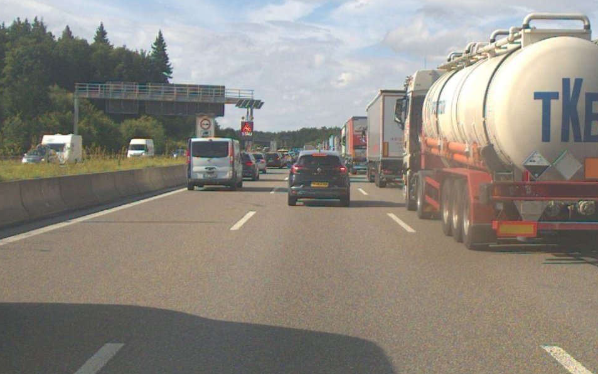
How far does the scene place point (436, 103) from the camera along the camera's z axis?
75.3 ft

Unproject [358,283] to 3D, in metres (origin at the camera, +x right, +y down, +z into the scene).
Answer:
(0.70, 1.08, 11.93)

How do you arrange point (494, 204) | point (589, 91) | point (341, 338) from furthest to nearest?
point (494, 204), point (589, 91), point (341, 338)

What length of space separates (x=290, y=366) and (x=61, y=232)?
12.9 metres

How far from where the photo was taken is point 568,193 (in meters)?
14.3

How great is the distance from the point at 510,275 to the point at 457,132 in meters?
6.62

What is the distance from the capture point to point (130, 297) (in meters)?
10.8

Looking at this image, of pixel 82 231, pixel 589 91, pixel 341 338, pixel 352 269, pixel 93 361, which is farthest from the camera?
pixel 82 231

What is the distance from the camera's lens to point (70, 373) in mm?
7238

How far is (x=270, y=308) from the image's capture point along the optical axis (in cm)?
1013

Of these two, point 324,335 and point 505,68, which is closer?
point 324,335

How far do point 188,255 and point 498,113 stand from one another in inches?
196

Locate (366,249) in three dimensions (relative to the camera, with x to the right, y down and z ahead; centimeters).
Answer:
(109, 94, 1616)

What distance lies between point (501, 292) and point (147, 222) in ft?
40.6

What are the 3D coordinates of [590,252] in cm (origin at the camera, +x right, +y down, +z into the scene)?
(455, 98, 1565)

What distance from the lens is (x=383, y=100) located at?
138 feet

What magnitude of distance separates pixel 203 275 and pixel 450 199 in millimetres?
7837

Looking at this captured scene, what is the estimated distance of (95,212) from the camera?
1007 inches

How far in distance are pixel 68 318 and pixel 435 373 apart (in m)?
3.79

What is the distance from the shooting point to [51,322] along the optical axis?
9295 millimetres

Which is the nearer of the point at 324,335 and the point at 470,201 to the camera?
the point at 324,335

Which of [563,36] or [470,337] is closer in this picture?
[470,337]

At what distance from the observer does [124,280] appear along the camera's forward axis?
40.3ft
